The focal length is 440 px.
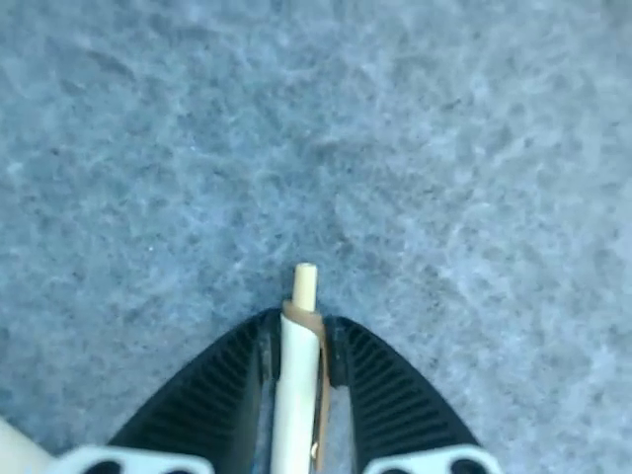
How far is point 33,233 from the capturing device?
0.486ft

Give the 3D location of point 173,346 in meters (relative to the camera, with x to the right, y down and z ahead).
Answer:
(-0.054, 0.037, 0.154)

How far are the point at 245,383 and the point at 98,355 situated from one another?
3.20 inches

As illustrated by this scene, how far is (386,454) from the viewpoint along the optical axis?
81mm

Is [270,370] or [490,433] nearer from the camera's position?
[270,370]

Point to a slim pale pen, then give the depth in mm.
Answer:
(299, 356), 127 mm

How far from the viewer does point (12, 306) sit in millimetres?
151

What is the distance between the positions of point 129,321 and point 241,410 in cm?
7.7

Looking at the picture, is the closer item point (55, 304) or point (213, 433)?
point (213, 433)

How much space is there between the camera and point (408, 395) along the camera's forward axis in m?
0.097

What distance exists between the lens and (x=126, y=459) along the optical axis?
0.237 ft

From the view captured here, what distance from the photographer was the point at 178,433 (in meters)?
0.085

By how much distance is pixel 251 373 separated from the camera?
0.106 metres

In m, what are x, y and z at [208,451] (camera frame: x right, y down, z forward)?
(-0.022, 0.039, 0.082)

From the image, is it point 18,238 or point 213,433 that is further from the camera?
point 18,238

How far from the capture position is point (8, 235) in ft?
0.486

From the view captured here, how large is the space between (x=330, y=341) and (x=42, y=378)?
0.107 metres

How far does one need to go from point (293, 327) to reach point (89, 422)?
0.089m
